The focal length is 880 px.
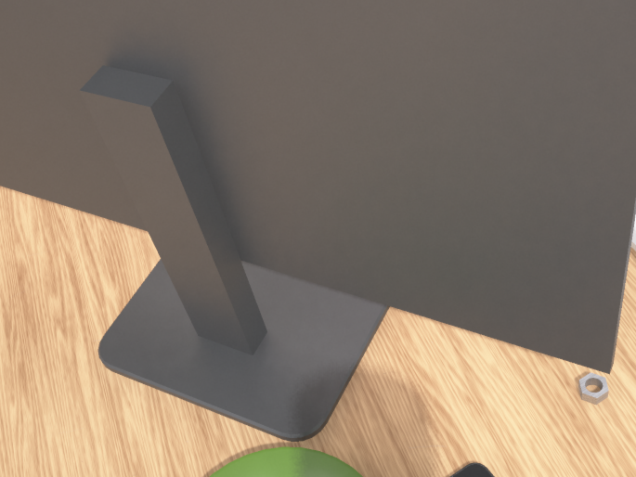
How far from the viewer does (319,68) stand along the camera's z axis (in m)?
0.47

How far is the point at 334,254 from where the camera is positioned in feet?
1.98

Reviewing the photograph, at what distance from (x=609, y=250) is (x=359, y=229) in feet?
0.53

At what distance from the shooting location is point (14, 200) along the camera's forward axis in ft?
3.00

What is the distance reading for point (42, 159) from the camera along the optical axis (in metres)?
0.70

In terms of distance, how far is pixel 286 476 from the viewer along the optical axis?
648 millimetres

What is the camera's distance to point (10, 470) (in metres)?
0.70

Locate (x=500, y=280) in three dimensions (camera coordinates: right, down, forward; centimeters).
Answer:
(11.1, 2.6, 53.6)

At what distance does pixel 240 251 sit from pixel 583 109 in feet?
1.04

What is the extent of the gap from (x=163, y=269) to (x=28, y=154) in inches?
6.49

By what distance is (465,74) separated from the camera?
42.6cm

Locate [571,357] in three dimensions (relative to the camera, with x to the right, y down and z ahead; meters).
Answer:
(0.161, 0.076, 0.561)

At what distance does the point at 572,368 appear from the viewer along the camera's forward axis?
67.9 cm

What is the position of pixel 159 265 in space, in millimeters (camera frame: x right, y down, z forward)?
(-145, 25, 808)

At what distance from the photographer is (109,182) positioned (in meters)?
0.68
